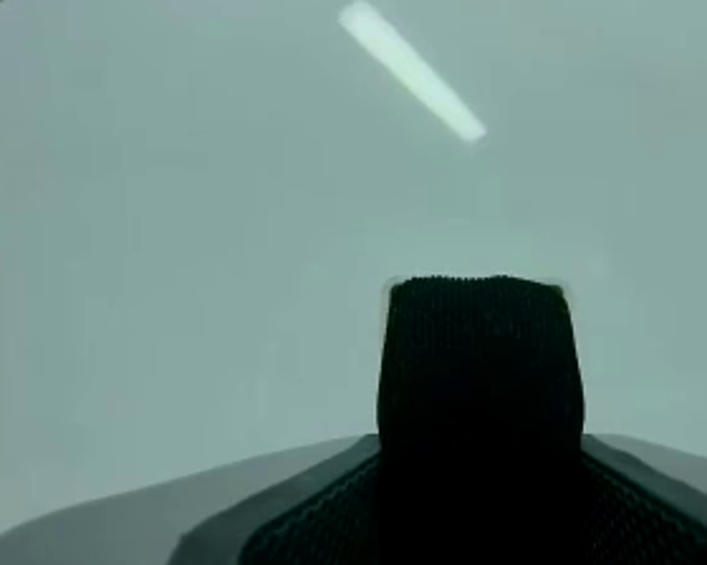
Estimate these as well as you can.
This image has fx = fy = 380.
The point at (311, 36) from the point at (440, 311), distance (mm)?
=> Approx. 157 mm.
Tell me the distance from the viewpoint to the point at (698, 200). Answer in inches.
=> Approx. 4.7 in.
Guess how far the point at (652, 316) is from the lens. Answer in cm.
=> Approx. 11.2 cm.
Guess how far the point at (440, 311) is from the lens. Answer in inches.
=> Approx. 3.7 in.
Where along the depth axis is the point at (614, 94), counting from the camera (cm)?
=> Approx. 13.8 cm.
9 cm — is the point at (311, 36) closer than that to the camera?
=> No.
